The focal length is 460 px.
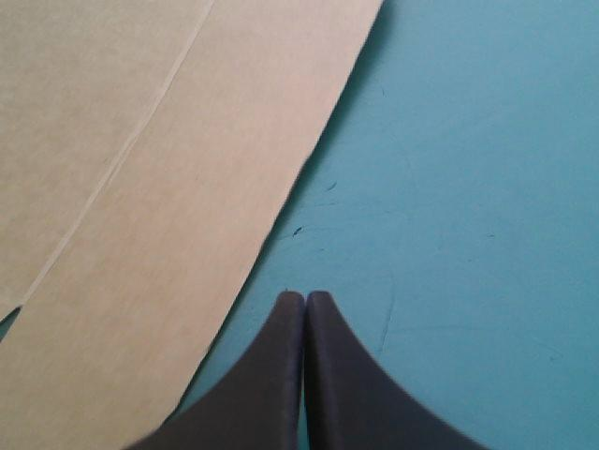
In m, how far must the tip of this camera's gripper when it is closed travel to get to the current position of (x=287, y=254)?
0.117

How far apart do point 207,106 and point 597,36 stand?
0.243m

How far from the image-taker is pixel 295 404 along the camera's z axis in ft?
0.236

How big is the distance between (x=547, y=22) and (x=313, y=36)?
0.147 meters

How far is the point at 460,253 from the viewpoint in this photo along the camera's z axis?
0.773 feet

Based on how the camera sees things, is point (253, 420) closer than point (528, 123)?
Yes

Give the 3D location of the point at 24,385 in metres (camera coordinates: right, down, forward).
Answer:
(-0.129, 0.086, 0.220)

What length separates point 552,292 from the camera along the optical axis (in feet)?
0.743

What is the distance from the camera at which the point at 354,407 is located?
70mm

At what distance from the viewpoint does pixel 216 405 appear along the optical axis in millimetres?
70

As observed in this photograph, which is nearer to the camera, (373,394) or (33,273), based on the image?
(373,394)

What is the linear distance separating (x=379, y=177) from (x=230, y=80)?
109mm

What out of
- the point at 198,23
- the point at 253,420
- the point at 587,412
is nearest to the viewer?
the point at 253,420

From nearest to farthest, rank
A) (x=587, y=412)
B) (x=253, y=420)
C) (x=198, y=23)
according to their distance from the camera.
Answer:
1. (x=253, y=420)
2. (x=587, y=412)
3. (x=198, y=23)

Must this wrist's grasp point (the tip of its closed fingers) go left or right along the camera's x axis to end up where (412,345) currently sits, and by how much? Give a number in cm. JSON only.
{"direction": "right", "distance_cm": 5.2}

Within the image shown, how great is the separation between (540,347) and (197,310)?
163 millimetres

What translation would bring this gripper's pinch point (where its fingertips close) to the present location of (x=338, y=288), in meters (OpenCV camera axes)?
(0.019, 0.010, 0.109)

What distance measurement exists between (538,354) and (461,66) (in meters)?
0.167

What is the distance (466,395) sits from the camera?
0.210m

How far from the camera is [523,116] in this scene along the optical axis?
0.871 feet

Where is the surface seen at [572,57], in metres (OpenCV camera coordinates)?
(0.164, -0.087, 0.280)

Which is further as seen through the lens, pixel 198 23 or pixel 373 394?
pixel 198 23

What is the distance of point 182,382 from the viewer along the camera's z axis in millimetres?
217

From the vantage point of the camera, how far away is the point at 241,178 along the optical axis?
0.843 ft

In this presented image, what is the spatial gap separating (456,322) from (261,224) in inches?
4.25

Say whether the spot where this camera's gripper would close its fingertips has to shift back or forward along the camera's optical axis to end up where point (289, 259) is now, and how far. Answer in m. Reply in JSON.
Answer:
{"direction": "forward", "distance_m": 0.116}

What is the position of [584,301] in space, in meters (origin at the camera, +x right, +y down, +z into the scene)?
(0.137, 0.047, 0.224)
